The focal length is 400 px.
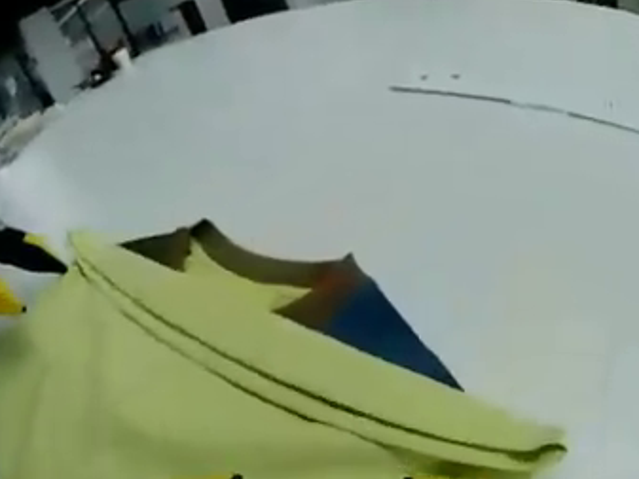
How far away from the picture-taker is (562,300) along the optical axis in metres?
0.160

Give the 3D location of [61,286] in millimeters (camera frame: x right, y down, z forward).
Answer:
(-215, 32, 285)

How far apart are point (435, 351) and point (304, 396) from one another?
0.058 metres

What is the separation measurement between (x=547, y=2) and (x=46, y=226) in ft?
3.022

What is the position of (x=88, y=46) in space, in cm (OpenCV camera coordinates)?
(-360.3, -324.2, 511.5)

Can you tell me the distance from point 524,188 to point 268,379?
184mm

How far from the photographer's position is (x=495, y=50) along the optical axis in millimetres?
416

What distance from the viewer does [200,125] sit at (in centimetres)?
46.6

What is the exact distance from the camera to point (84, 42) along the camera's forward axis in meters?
5.054

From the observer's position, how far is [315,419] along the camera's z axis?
0.473ft

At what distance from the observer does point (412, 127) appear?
0.311m

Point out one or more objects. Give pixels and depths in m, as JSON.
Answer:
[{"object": "garment", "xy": [234, 453], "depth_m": 0.144}]

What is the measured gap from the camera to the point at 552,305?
0.159 m

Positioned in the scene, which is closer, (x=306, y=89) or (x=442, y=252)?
(x=442, y=252)

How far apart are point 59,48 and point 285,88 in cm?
663.3

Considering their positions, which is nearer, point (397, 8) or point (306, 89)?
point (306, 89)

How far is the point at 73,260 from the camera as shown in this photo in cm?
31.4

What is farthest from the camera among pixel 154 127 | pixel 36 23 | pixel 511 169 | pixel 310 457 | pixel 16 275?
pixel 36 23
